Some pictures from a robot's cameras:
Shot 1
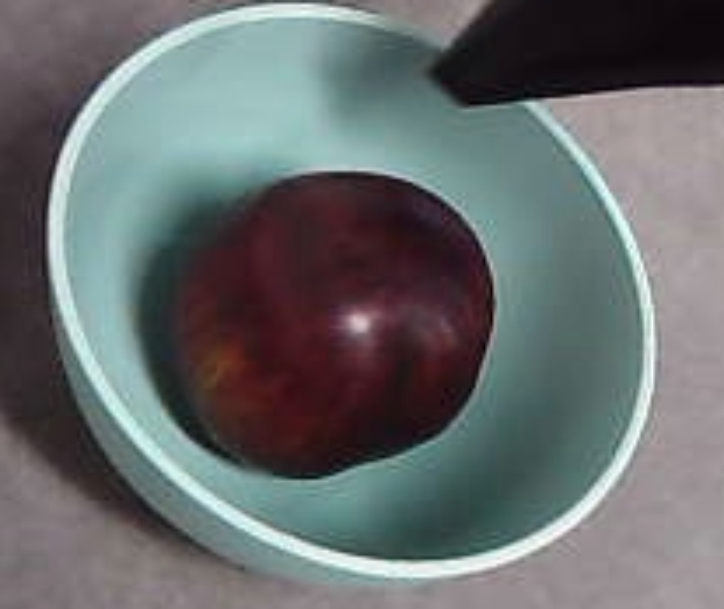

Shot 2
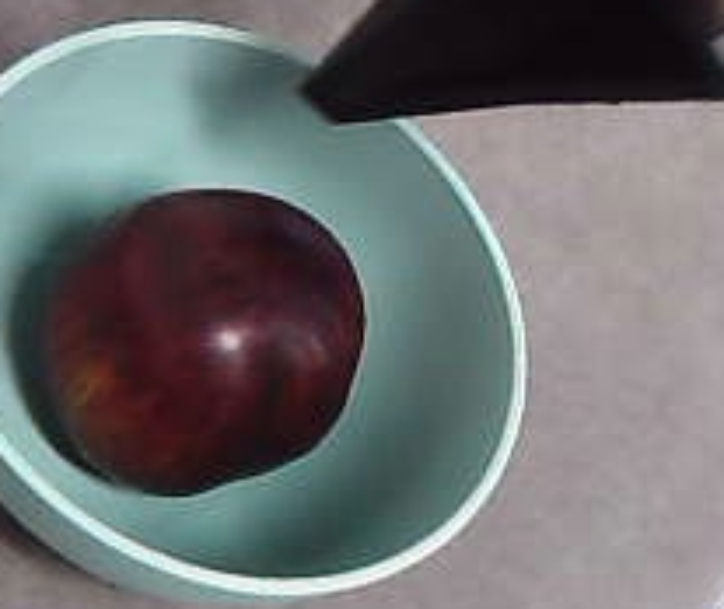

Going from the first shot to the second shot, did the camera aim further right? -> yes
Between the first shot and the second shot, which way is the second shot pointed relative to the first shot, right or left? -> right
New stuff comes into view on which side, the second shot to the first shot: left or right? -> left
